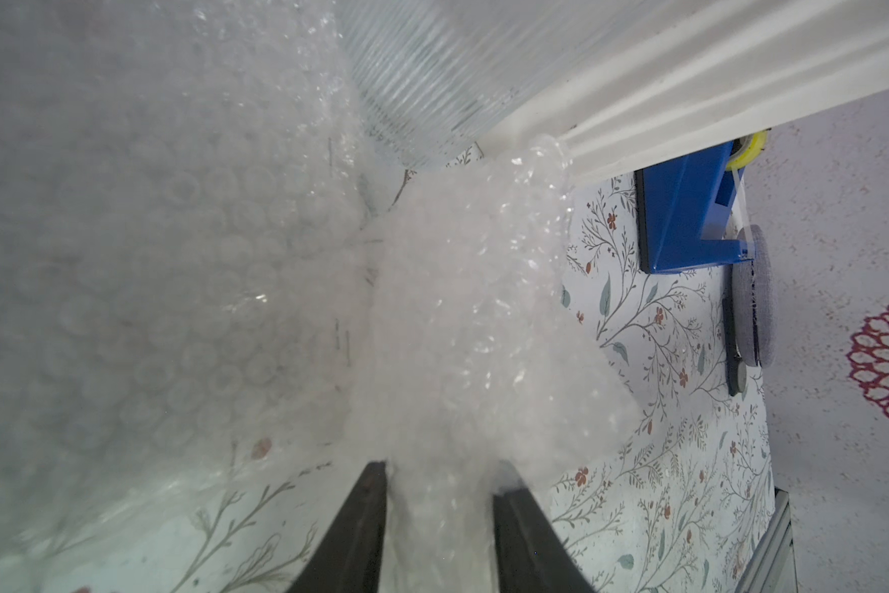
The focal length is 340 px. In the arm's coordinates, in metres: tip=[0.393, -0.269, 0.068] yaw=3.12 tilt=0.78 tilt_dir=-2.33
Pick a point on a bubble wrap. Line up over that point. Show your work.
Bubble wrap: pixel (181, 299)
Spot straight below the gripper: (452, 478)
Gap right in the image ≈ -0.067 m
Gap up in the image ≈ 0.049 m
Image right, in the arm's axes = (cos(yaw), sin(yaw)) = (cos(3.12), sin(3.12)) = (-1.000, 0.022)
Image up, in the arm's axes = (-sin(yaw), cos(yaw)) = (-0.022, -1.000)
Move = gap right * image right + gap up * image up = -0.067 * (-1.000, 0.022) + 0.049 * (-0.022, -1.000) = (0.066, -0.050) m
New position = tip + move = (0.393, -0.269) + (0.066, -0.050) = (0.459, -0.319) m
Length of the move = sqrt(0.066^2 + (-0.050)^2) = 0.083 m
Lined up before moving (within 0.02 m)? 0.083 >= 0.02, so no
